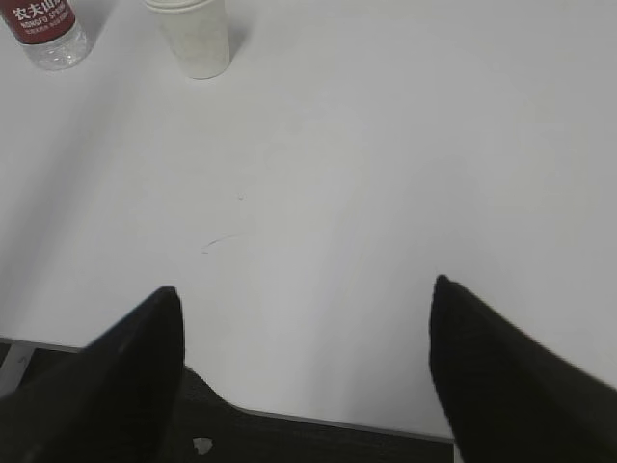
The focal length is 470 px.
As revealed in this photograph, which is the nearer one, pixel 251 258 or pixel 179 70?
pixel 251 258

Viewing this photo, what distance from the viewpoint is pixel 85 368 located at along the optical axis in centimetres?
8.1

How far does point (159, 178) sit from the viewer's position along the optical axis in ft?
1.409

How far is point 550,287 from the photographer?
345 mm

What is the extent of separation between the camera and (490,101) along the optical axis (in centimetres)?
45.0

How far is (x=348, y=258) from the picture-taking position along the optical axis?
370mm

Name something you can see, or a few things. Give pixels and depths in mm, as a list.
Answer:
- cup (195, 40): 448 mm

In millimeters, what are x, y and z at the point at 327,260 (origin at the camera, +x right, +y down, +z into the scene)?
(13, 37, 371)

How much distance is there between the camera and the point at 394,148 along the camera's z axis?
42.8 cm

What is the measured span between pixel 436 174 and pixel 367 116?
0.299 feet

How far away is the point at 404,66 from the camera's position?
0.488 m

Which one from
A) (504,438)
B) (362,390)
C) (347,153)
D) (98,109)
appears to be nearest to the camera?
(504,438)

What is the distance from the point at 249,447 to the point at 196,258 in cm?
14.5

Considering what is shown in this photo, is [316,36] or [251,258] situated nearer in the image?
[251,258]

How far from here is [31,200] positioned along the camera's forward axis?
0.427 m

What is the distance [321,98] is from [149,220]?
20.1 centimetres

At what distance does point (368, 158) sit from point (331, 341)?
170 millimetres

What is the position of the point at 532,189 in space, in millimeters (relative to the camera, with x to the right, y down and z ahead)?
(183, -20, 392)
